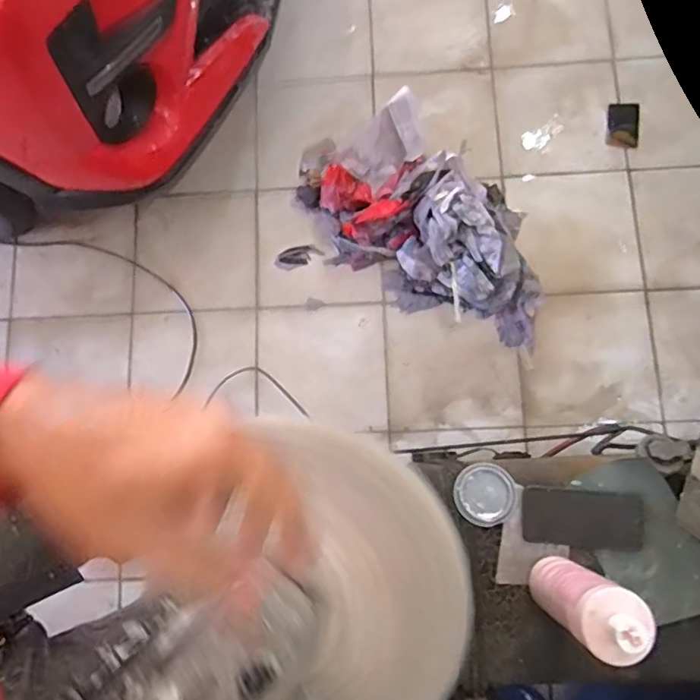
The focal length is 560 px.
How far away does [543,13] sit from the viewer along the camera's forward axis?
1.451m

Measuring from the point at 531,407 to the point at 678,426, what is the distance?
0.313 m

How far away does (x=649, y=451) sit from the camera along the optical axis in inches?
32.83

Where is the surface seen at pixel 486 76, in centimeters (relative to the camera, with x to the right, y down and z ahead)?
(34.3, -68.9, 141.6)

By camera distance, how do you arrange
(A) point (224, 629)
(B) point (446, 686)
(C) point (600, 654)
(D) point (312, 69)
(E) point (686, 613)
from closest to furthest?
1. (A) point (224, 629)
2. (B) point (446, 686)
3. (C) point (600, 654)
4. (E) point (686, 613)
5. (D) point (312, 69)

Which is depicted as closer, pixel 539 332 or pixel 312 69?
pixel 539 332

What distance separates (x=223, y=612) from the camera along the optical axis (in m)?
0.343

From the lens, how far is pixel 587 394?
4.125ft

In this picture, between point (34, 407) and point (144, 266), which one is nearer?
point (34, 407)

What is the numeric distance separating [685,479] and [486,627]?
1.184 ft

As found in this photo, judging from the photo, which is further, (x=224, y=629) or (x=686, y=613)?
(x=686, y=613)

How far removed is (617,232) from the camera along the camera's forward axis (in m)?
1.314

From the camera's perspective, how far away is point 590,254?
1311mm

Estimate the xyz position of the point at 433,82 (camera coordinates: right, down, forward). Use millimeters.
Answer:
(210, -675, 1419)

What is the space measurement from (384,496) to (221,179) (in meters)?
1.254

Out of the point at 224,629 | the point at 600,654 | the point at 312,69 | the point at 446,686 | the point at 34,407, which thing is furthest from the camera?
the point at 312,69

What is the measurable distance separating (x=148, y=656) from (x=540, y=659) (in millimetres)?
661

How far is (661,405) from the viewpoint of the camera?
1.247m

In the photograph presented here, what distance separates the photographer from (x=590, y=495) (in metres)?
0.842

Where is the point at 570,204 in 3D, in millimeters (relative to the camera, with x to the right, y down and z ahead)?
(522, -344, 1330)

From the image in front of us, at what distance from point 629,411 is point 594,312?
0.762ft

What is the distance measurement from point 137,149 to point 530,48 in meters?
1.032

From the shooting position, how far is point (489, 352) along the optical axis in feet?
4.147
